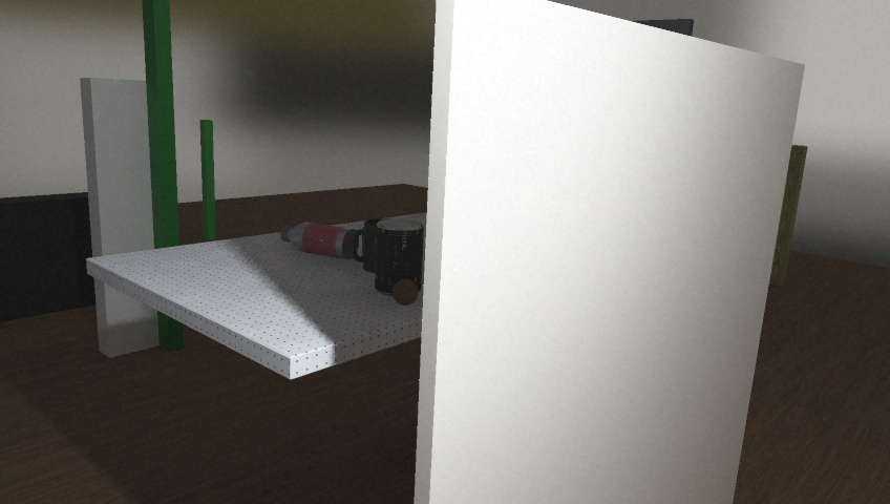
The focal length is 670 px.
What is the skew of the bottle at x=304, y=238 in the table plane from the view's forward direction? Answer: 65°.
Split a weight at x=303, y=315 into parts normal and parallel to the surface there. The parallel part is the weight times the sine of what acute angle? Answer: 0°.
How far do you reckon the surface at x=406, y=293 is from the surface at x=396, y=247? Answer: 8.1 cm.
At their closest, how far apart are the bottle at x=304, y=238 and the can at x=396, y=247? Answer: 16.2 cm.
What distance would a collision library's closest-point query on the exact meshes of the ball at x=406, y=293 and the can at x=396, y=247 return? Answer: 1.8 cm.
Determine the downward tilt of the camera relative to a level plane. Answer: 13°.
